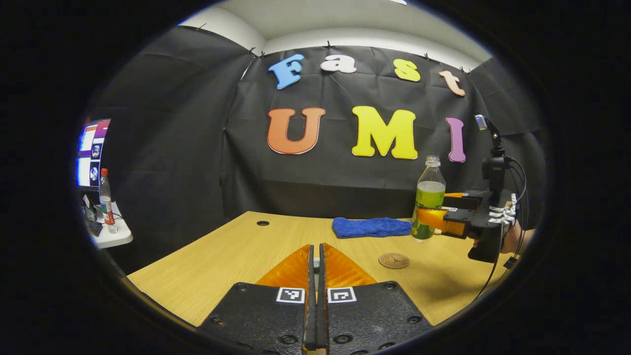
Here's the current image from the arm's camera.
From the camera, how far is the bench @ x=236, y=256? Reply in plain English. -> The bench @ x=236, y=256 lies at roughly 31.4 cm from the camera.
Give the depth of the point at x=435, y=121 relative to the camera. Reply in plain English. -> By my estimate, the point at x=435, y=121 is 63.4 cm from the camera.
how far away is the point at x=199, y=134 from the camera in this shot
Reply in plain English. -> The range from the camera to the point at x=199, y=134 is 62.1 cm.
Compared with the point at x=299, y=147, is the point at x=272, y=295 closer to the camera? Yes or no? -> yes
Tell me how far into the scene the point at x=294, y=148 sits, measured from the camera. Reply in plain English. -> From the viewpoint of this photo, the point at x=294, y=148 is 75.9 cm away.
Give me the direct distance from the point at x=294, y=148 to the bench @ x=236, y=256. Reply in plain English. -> The bench @ x=236, y=256 lies at a distance from the point at x=294, y=148 of about 60.2 cm.
